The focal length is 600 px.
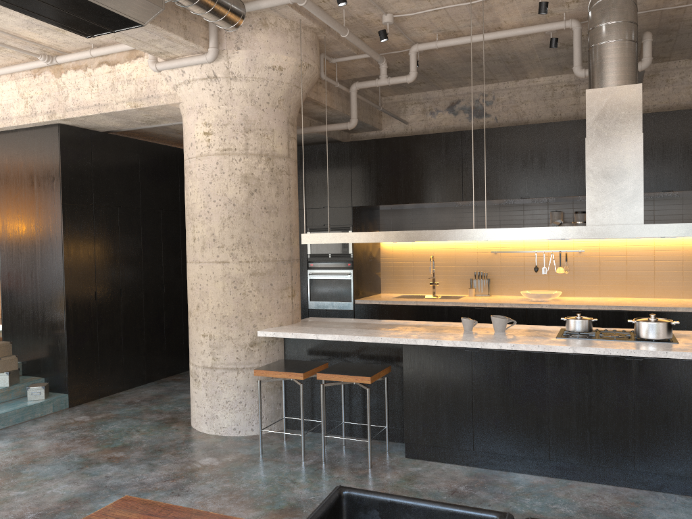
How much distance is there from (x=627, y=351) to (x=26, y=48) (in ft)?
19.6

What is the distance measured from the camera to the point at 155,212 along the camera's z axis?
760cm

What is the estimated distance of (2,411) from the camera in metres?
5.74

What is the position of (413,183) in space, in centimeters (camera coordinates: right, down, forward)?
(84, -95, 745)

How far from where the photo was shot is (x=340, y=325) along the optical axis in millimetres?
5479

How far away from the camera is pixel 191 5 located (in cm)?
398

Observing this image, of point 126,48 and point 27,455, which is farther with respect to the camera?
point 126,48

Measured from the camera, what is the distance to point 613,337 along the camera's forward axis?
14.8 ft

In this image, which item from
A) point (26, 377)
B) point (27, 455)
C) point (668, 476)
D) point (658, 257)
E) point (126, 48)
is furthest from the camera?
point (658, 257)

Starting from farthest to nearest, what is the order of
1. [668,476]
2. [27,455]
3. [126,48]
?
[126,48], [27,455], [668,476]

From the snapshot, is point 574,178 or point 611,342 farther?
point 574,178

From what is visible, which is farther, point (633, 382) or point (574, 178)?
point (574, 178)

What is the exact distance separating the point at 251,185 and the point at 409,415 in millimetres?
2383

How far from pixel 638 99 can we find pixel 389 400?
9.86 feet

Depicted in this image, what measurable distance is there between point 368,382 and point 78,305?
146 inches

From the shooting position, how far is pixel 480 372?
14.6ft

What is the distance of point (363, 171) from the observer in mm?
7724

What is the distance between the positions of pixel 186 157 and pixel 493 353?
3227 mm

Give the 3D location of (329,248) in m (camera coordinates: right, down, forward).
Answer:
(-0.22, -0.15, 7.97)

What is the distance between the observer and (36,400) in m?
6.14

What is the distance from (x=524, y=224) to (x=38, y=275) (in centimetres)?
590

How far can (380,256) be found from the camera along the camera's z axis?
28.7 ft

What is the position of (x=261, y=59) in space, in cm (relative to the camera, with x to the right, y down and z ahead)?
(-72, -171, 511)
